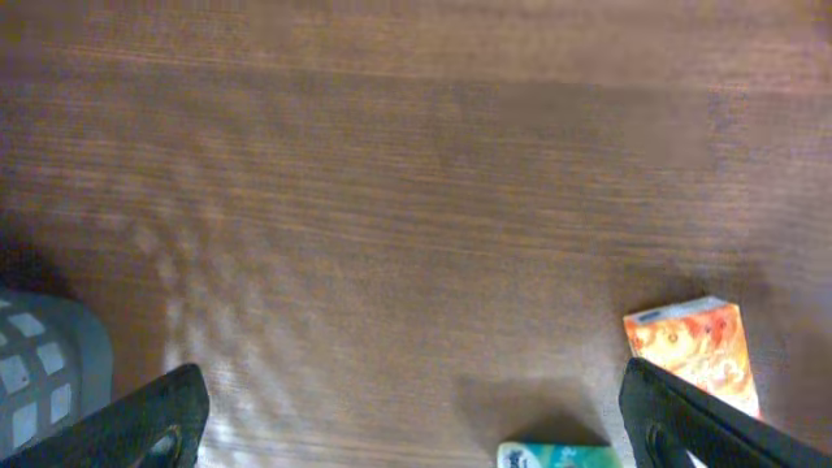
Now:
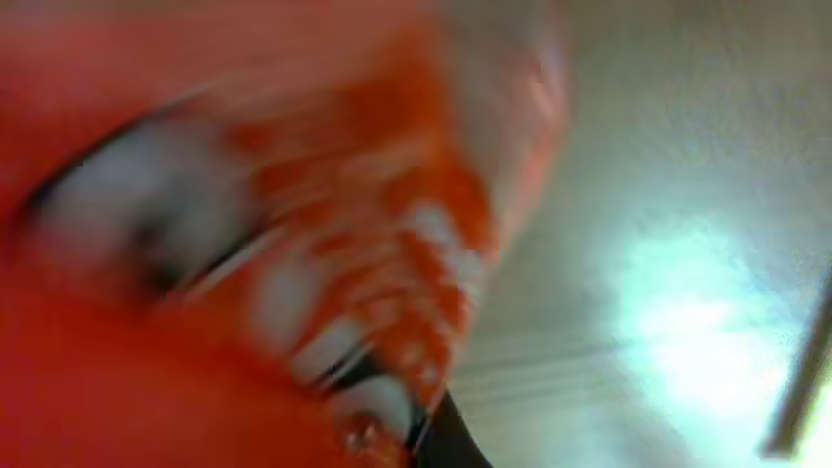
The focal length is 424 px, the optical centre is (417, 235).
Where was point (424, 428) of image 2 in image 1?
on the gripper
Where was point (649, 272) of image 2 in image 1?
out of view
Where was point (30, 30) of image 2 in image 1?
[612, 207]
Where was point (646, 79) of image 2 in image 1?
out of view
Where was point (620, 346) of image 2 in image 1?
out of view
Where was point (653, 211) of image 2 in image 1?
out of view
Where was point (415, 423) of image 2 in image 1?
on the gripper
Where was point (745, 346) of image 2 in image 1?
out of view
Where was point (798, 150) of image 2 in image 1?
out of view
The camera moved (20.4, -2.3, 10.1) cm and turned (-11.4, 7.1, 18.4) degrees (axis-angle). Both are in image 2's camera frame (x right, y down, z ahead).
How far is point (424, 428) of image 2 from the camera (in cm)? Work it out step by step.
Same point in image 1: it moves with the camera, so can't triangulate
Depth by eye ≈ 6.6 cm
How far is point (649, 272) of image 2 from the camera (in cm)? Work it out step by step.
Same point in image 1: out of view, so can't triangulate
Depth by eye ≈ 19.7 cm
